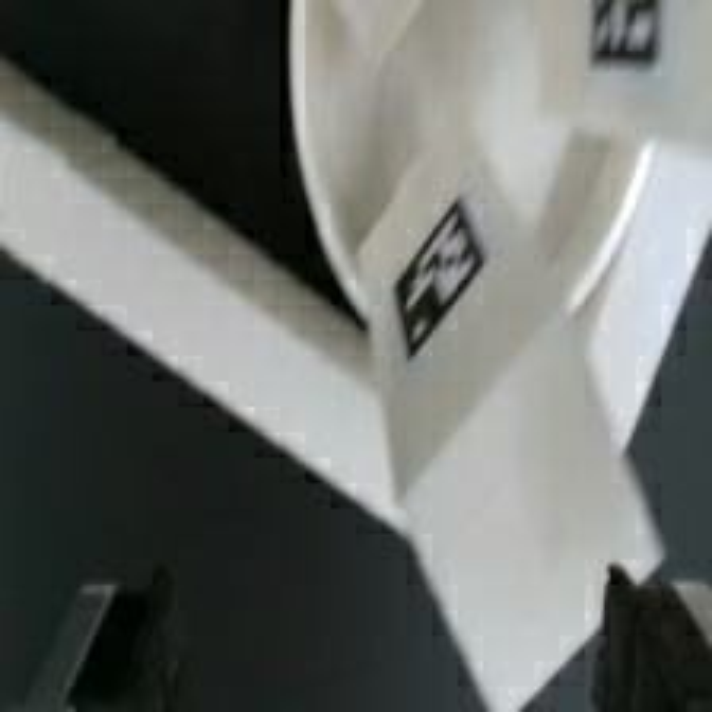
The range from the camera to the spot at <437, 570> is 9 centimeters.
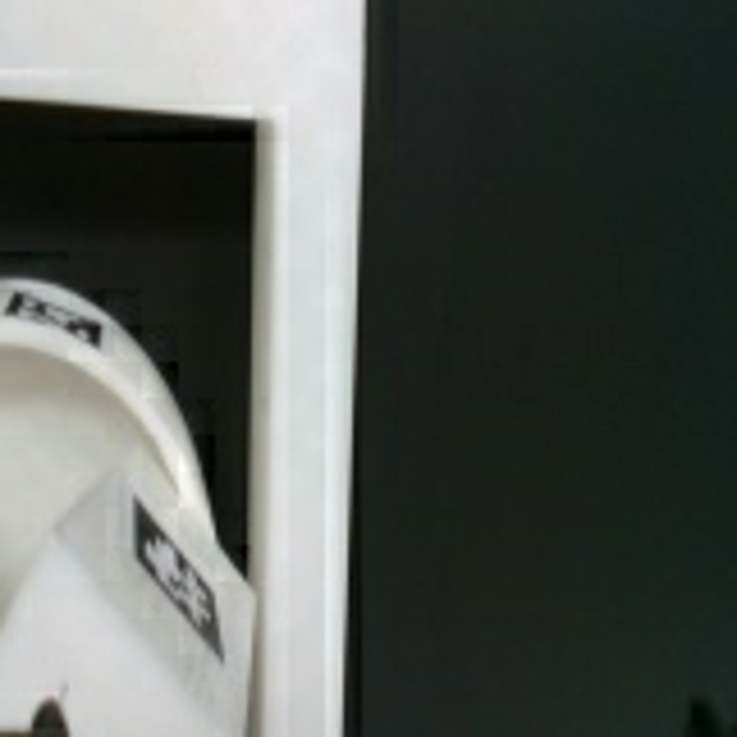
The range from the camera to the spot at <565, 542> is 23 centimeters.
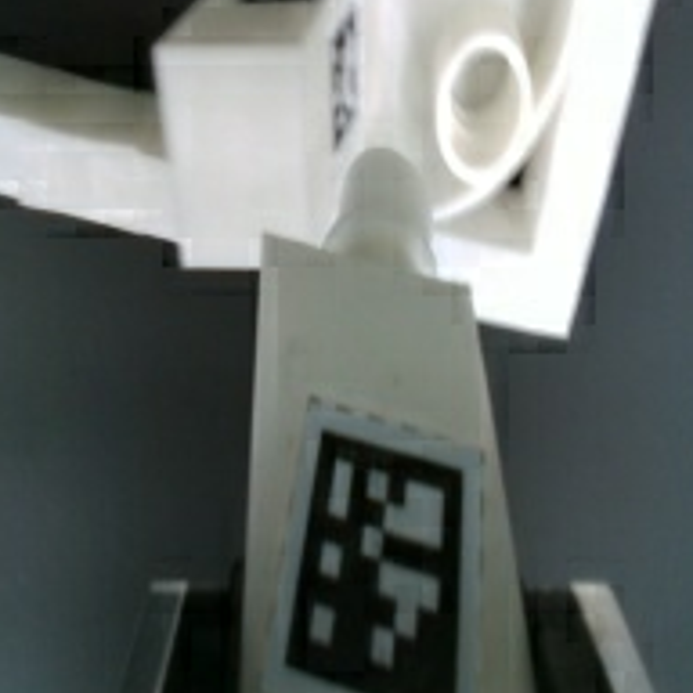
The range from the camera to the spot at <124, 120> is 22 centimeters.
